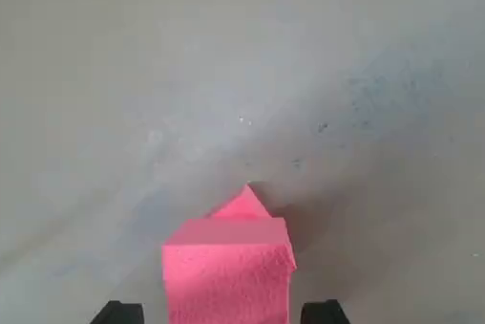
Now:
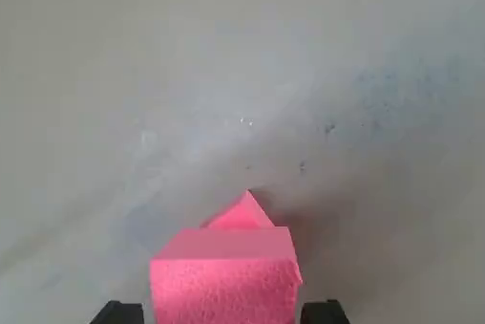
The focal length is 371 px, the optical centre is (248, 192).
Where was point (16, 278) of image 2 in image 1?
[30, 267]
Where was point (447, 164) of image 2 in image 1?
[431, 161]
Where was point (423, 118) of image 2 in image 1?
[409, 118]
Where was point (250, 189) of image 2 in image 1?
[249, 184]
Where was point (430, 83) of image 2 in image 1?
[416, 86]
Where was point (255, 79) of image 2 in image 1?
[254, 82]
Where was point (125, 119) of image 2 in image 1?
[133, 119]
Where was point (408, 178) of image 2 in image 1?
[395, 174]
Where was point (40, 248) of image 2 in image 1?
[53, 240]
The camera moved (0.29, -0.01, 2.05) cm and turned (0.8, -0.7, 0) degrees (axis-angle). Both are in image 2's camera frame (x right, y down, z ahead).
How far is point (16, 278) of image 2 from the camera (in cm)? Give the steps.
In image 1: (30, 267)
Lens distortion: small
With the camera's turn undone = (30, 267) rotated by (-0.8, 0.7, 0) degrees = (35, 272)
Disparity in x = 35 - 16 = 19 px
Pixels from centre = 35 - 248 = -213 px
Depth = (focal length × move right - pixels from centre × move ahead) / disparity = (371 × 0.29 - (-213) × 2.05) / 19 = (107.59 - (-436.65)) / 19 = 544.24 / 19 = 28.6 cm
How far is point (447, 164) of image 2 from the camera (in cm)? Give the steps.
In image 1: (431, 161)
Lens distortion: small
With the camera's turn undone = (431, 161) rotated by (-0.8, 0.7, 0) degrees = (436, 166)
Disparity in x = 436 - 447 = -11 px
Pixels from centre = 436 - 248 = 188 px
Depth = (focal length × move right - pixels from centre × move ahead) / disparity = (371 × 0.29 - 188 × 2.05) / (-11) = (107.59 - 385.4) / (-11) = -277.81 / (-11) = 25.3 cm
